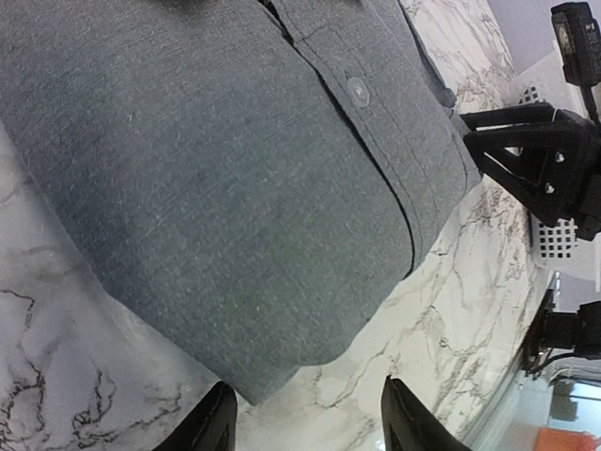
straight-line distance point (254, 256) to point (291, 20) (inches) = 3
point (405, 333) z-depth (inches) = 7
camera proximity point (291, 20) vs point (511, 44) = point (291, 20)
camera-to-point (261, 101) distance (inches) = 3
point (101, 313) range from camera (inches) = 4
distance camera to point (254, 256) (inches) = 3
